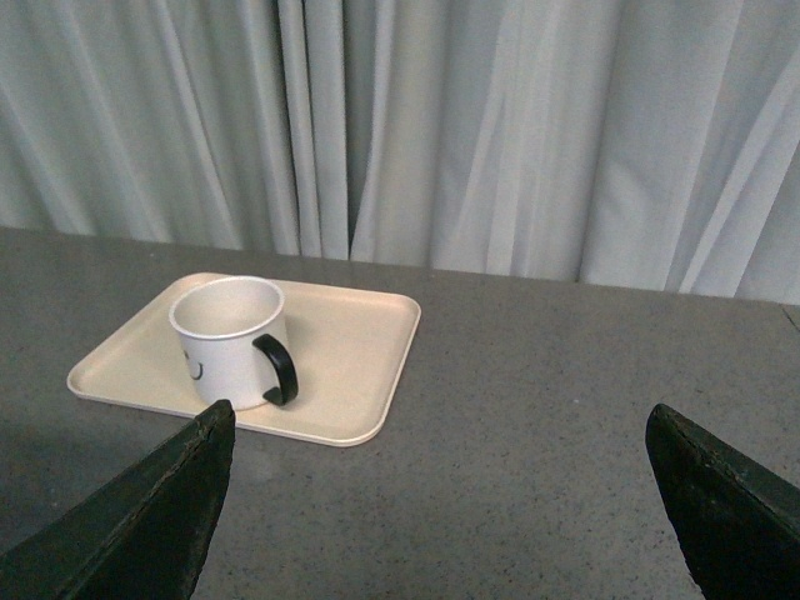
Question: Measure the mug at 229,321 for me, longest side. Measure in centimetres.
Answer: ~12.1 cm

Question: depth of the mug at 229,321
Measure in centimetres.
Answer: ~46.1 cm

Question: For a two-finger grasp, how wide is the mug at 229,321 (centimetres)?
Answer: ~8.3 cm

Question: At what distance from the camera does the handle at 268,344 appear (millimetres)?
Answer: ~393 mm

